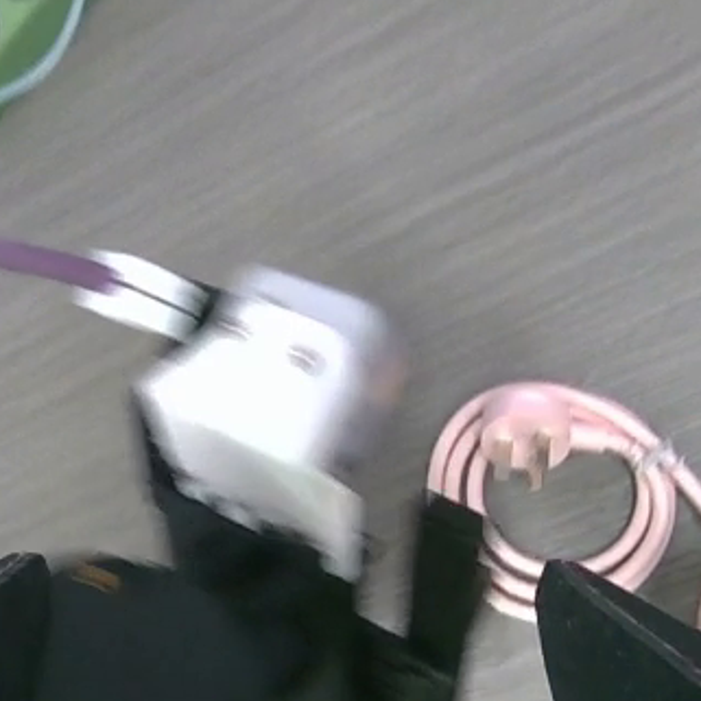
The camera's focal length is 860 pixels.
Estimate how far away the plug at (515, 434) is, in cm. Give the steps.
True size ≈ 3.6 cm
Opposite edges: (481, 430), (570, 442)
Size in pixels = √((570 − 481)² + (442 − 430)²) = 90 px
Depth = focal length × true size / size in pixels = 860 × 3.6 / 90 = 34.4 cm
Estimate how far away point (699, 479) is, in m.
0.356
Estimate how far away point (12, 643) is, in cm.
13.2
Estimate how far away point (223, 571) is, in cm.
24.7
